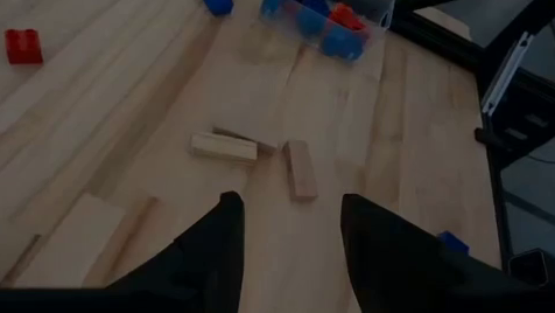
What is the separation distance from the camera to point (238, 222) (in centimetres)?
8.9

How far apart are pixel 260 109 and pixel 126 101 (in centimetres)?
16.2

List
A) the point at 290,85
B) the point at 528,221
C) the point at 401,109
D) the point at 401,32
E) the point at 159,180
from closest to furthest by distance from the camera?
the point at 159,180 → the point at 290,85 → the point at 401,109 → the point at 401,32 → the point at 528,221

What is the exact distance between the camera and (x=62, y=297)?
0.112ft

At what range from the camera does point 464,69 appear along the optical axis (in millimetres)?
739

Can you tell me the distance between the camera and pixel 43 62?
0.401 metres

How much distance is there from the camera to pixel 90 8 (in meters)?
0.471

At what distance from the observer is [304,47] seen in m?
0.592

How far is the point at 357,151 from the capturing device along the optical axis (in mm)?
502

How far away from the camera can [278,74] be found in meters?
0.532

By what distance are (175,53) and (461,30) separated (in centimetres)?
64.3

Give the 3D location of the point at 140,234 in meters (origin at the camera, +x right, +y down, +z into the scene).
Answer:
(-0.125, 0.070, 0.339)

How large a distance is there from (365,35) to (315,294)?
0.395 meters

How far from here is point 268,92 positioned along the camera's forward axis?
0.504 m

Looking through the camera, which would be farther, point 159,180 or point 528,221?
point 528,221

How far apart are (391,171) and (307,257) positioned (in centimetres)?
18.6

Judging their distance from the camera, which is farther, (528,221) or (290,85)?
(528,221)

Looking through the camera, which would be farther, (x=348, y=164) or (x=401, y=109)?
(x=401, y=109)

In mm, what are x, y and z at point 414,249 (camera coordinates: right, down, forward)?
(26, 18, 73)

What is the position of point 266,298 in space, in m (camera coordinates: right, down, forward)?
(-0.010, 0.131, 0.350)

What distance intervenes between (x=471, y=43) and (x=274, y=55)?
0.453 metres

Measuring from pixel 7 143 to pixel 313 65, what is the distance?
404 mm

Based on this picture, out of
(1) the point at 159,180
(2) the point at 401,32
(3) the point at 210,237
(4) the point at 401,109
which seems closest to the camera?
(3) the point at 210,237
